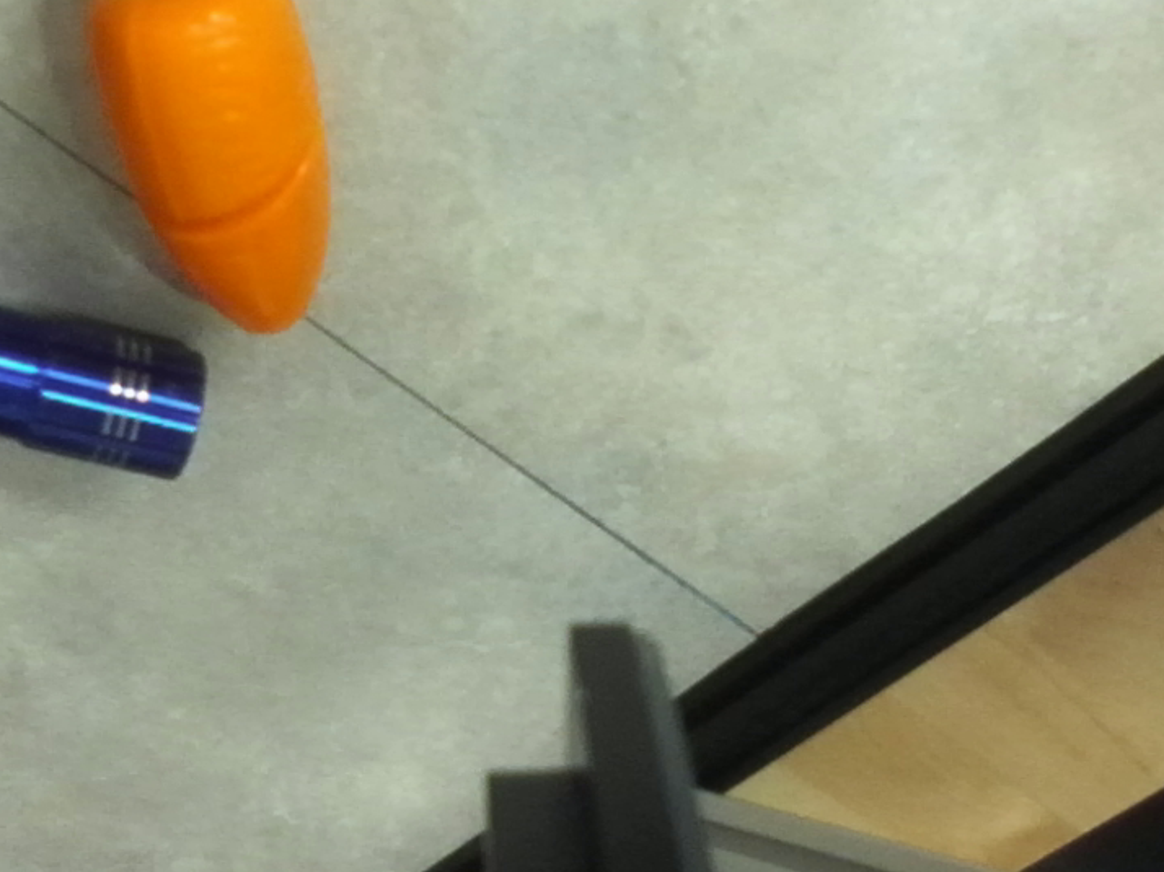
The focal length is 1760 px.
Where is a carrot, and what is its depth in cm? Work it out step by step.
Location: (202, 62)
Edges: (110, 119), (312, 66)
Span in the image = √((312 − 110)² + (119 − 66)²) = 209 px
Actual span ≈ 3.2 cm
Distance = focal length × actual span ÷ span in the image = 1760 × 3.2 ÷ 209 = 26.9 cm
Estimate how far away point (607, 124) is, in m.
0.316
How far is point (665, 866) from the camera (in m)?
0.115
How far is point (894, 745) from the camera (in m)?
0.467
